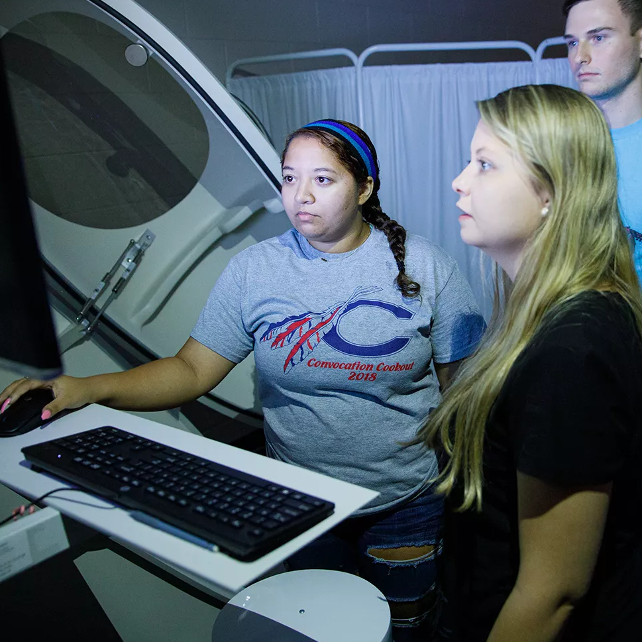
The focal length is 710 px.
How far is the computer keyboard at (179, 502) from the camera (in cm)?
85.4
